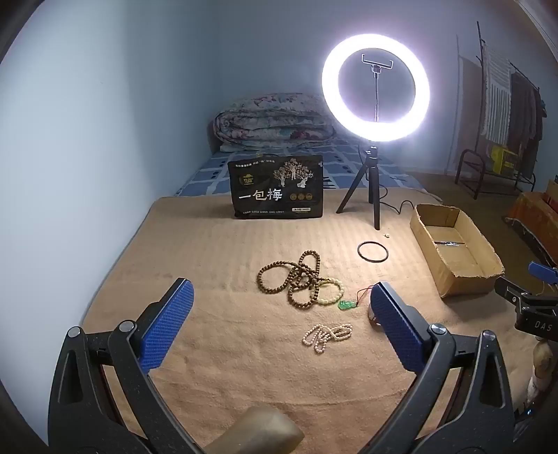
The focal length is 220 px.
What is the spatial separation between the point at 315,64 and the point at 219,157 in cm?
103.6

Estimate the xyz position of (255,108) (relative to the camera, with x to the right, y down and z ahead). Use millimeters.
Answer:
(-136, -617, 1070)

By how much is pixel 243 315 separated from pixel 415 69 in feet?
2.022

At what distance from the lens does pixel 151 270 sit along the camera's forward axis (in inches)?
15.93

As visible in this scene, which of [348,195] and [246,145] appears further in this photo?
[246,145]

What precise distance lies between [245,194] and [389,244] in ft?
1.238

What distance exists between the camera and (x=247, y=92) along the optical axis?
142.1 cm

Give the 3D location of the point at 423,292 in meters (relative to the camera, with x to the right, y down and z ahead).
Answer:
(0.275, 0.138, 0.326)

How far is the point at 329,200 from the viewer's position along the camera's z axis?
641 millimetres

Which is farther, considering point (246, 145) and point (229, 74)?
point (229, 74)

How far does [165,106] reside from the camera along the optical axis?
2.112ft

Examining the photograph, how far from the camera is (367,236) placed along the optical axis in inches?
19.19

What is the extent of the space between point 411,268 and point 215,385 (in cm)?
41.9

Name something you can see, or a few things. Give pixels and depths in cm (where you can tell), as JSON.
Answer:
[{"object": "lit ring light", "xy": [331, 87]}, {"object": "folded quilt", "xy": [272, 119], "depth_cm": 112.3}, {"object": "tangled brown bead strand", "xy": [301, 276]}, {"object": "tan blanket", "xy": [227, 367], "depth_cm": 24.7}, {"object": "black snack bag", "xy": [277, 189], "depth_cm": 54.8}, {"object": "cream bead bracelet", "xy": [341, 290]}]

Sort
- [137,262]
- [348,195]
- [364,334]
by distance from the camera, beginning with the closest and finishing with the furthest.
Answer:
[364,334]
[137,262]
[348,195]

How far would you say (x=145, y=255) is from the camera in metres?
0.442

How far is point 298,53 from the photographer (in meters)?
1.253

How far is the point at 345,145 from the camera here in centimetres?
129.1
